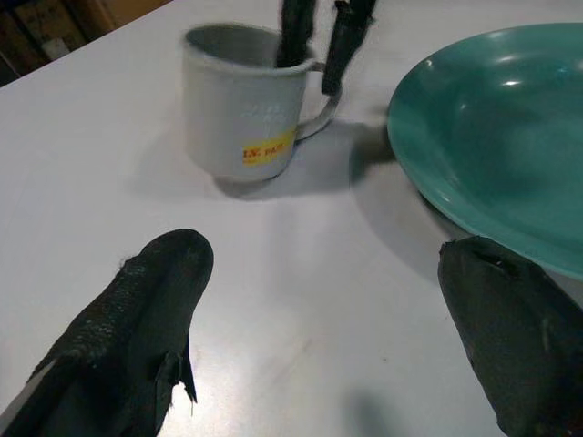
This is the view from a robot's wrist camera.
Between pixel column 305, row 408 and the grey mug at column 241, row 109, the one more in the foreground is pixel column 305, row 408.
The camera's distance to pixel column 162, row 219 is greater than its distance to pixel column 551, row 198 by 0.035 metres.
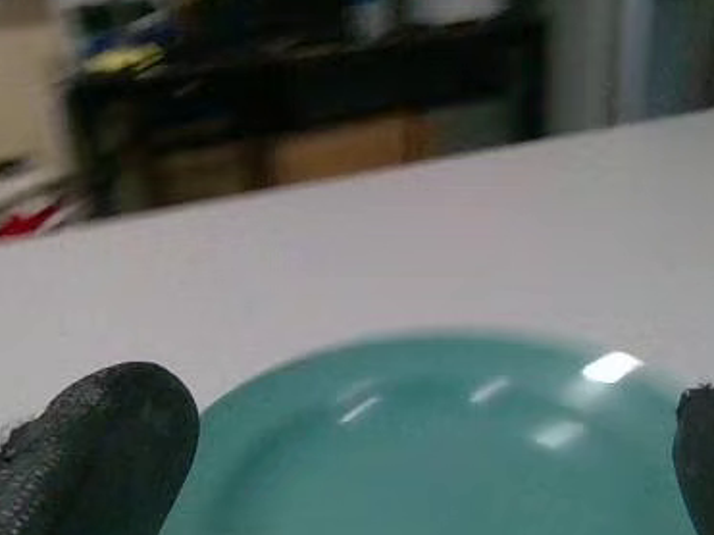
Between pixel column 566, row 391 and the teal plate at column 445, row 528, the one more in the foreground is the teal plate at column 445, row 528.
